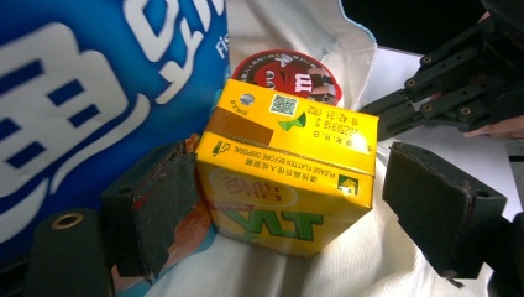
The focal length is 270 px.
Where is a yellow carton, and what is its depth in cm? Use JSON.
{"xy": [286, 151], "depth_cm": 9.6}
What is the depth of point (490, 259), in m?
0.064
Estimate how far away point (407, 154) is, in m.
0.084
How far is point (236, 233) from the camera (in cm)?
16.1
